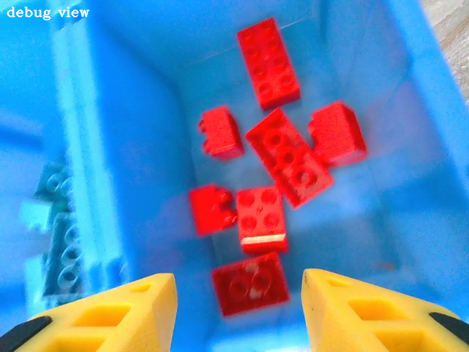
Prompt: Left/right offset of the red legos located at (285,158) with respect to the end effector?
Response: Right 3.4cm.

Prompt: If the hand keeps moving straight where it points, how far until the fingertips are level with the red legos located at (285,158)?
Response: 11.4cm.

